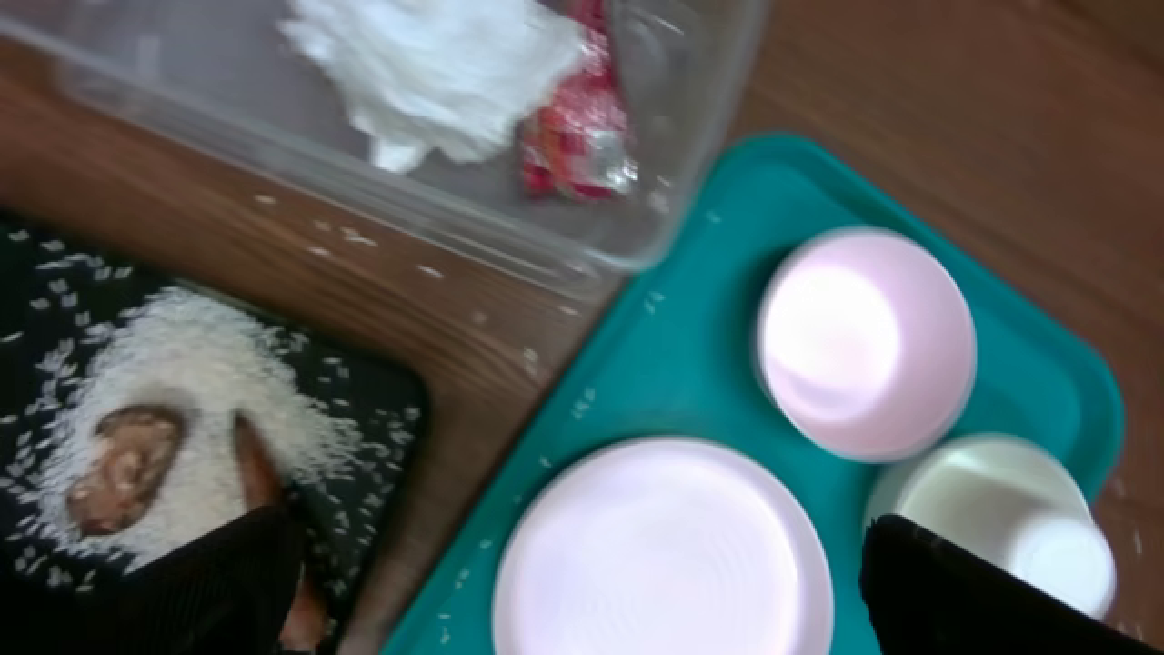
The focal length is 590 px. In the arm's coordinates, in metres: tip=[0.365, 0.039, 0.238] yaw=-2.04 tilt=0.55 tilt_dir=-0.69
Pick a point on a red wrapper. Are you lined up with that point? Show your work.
Red wrapper: pixel (575, 133)
Going straight down, the gripper lands at: (526, 421)
Error right in the image ≈ 0.023 m
Error up in the image ≈ 0.158 m
Image right, in the arm's axes = (cos(yaw), sin(yaw)) = (cos(-2.04), sin(-2.04)) = (-0.452, -0.892)
Image up, in the arm's axes = (-sin(yaw), cos(yaw)) = (0.892, -0.452)
Move = error right · image right + error up · image up = 0.023 · (-0.452, -0.892) + 0.158 · (0.892, -0.452) = (0.131, -0.092) m
Goal = tip + move = (0.365, 0.039) + (0.131, -0.092) = (0.496, -0.053) m
Distance to move = √(0.131² + (-0.092)²) = 0.160 m
Lined up (within 0.02 m)? 0.160 ≥ 0.02, so no
